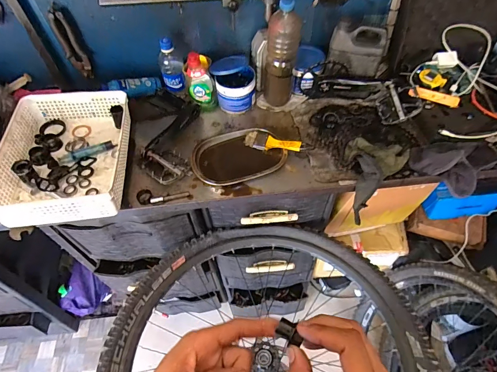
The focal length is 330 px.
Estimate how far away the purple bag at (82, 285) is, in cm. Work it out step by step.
Edge pixels: (73, 264), (110, 297)
Physical span across the view ~ 19.0 cm
Apparent span = sqrt((110 - 73)**2 + (297 - 264)**2) = 50 px
Depth = focal length * physical span / apparent span = 330 * 19.0 / 50 = 125.4 cm
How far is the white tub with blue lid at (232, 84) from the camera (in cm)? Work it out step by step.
Edge pixels: (233, 55), (233, 114)
Physical span across the view ~ 15.8 cm
Apparent span = 114 - 55 = 59 px
Depth = focal length * physical span / apparent span = 330 * 15.8 / 59 = 88.4 cm
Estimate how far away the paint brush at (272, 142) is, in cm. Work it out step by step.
Edge pixels: (247, 133), (304, 149)
Physical span across the view ~ 14.2 cm
Apparent span = sqrt((304 - 247)**2 + (149 - 133)**2) = 59 px
Depth = focal length * physical span / apparent span = 330 * 14.2 / 59 = 79.4 cm
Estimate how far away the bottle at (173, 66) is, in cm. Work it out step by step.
Edge pixels: (164, 36), (179, 95)
Physical span across the view ~ 16.0 cm
Apparent span = sqrt((179 - 164)**2 + (95 - 36)**2) = 61 px
Depth = focal length * physical span / apparent span = 330 * 16.0 / 61 = 86.6 cm
